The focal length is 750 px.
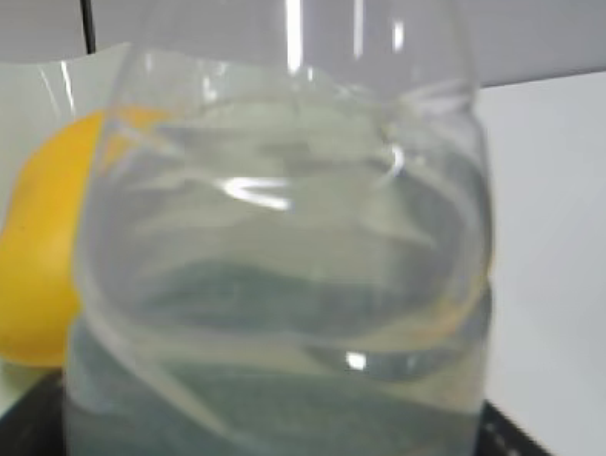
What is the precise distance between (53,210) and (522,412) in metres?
0.14

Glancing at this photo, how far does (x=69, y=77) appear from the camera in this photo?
0.29m

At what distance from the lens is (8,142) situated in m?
0.28

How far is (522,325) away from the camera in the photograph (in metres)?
0.25

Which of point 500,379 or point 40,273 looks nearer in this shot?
point 40,273

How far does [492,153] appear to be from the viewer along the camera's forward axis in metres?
0.35

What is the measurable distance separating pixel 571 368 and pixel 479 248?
2.27 inches

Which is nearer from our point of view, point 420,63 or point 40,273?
point 40,273

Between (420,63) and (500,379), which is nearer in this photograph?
(500,379)

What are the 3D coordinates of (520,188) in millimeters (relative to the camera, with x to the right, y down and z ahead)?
(90, -16, 326)

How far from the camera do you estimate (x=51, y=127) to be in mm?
285

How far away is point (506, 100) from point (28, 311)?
0.925ft

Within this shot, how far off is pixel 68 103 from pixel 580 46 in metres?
0.28

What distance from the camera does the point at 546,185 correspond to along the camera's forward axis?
328mm

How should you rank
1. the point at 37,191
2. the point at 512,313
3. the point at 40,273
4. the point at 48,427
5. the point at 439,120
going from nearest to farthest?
the point at 48,427 < the point at 40,273 < the point at 37,191 < the point at 512,313 < the point at 439,120

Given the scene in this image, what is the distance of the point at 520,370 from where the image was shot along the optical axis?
237mm

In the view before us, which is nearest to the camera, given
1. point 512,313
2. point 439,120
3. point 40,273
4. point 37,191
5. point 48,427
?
point 48,427

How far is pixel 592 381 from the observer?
235mm

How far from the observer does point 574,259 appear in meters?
0.28

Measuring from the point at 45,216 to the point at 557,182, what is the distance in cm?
21.7

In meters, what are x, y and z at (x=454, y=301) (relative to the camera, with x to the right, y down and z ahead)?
(0.050, 0.024, 0.258)

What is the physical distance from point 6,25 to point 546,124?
0.828ft

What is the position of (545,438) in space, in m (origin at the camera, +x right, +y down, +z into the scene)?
(0.066, 0.057, 0.215)
